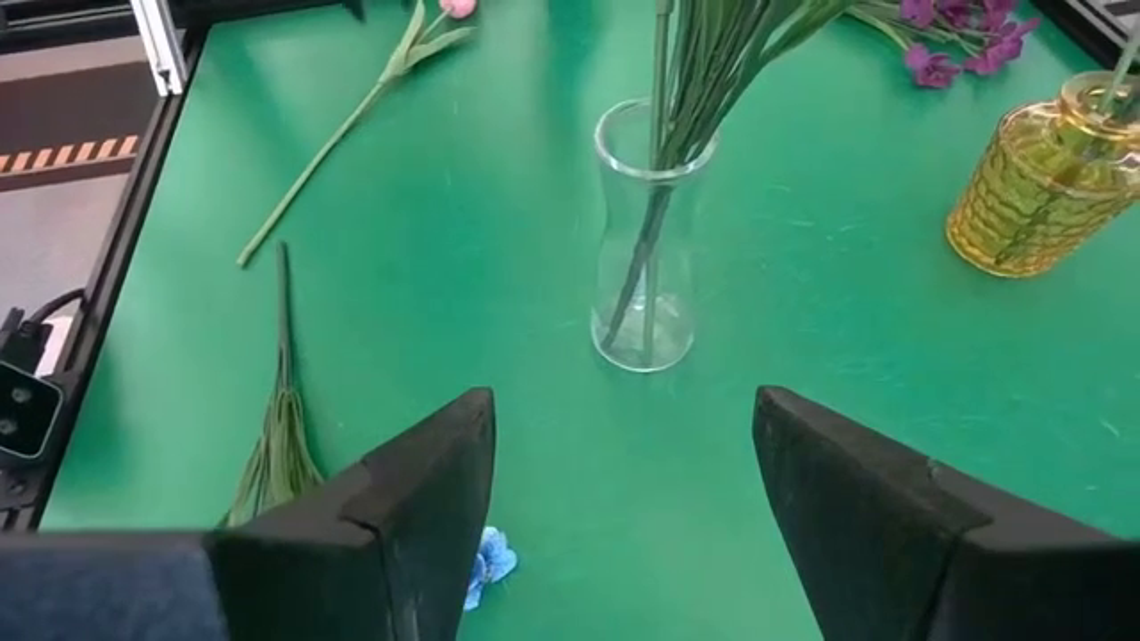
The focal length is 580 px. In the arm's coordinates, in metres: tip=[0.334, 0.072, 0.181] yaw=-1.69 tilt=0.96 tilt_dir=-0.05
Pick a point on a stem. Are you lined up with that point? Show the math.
Stem: pixel (382, 82)
Going straight down, the gripper lands at: (630, 587)
Offset right in the image ≈ -0.180 m
Offset up in the image ≈ 0.373 m
Image right, in the arm's axes = (cos(yaw), sin(yaw)) = (cos(-1.69), sin(-1.69)) = (-0.119, -0.993)
Image up, in the arm's axes = (-sin(yaw), cos(yaw)) = (0.993, -0.119)
Move = offset right × image right + offset up × image up = -0.180 × (-0.119, -0.993) + 0.373 × (0.993, -0.119) = (0.392, 0.134) m
Target = tip + move = (0.334, 0.072) + (0.392, 0.134) = (0.726, 0.206) m
Distance to move = √(0.392² + 0.134²) = 0.414 m
Lined up (within 0.02 m)? 0.414 ≥ 0.02, so no
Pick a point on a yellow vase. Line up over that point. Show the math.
Yellow vase: pixel (1055, 184)
Going straight down, the gripper lands at: (630, 587)
Offset right in the image ≈ 0.220 m
Offset up in the image ≈ 0.169 m
Image right, in the arm's axes = (cos(yaw), sin(yaw)) = (cos(-1.69), sin(-1.69)) = (-0.119, -0.993)
Image up, in the arm's axes = (-sin(yaw), cos(yaw)) = (0.993, -0.119)
Move = offset right × image right + offset up × image up = 0.220 × (-0.119, -0.993) + 0.169 × (0.993, -0.119) = (0.142, -0.239) m
Target = tip + move = (0.334, 0.072) + (0.142, -0.239) = (0.476, -0.167) m
Distance to move = √(0.142² + (-0.239)²) = 0.278 m
Lined up to begin with (within 0.02 m)? 0.278 ≥ 0.02, so no
